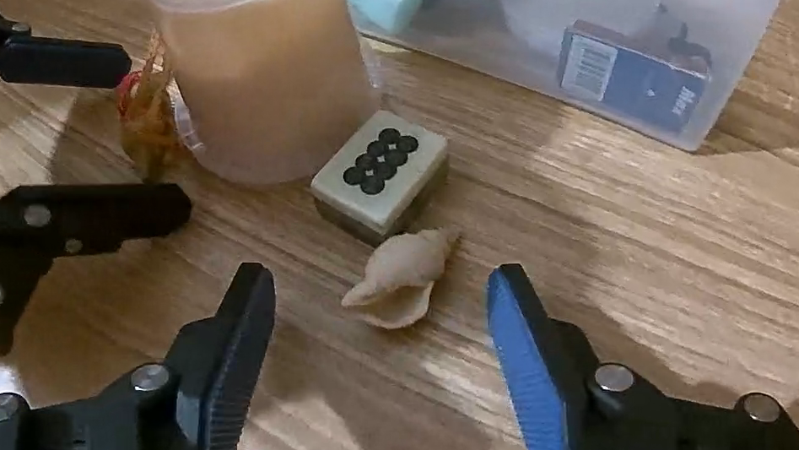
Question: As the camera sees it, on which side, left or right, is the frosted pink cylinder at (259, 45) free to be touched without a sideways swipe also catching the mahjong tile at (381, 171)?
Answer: Left

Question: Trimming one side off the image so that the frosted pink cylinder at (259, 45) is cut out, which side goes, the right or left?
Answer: Left

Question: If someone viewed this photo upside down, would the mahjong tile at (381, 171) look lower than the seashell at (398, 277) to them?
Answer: Yes

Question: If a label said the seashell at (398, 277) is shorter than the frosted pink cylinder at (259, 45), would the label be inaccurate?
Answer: No

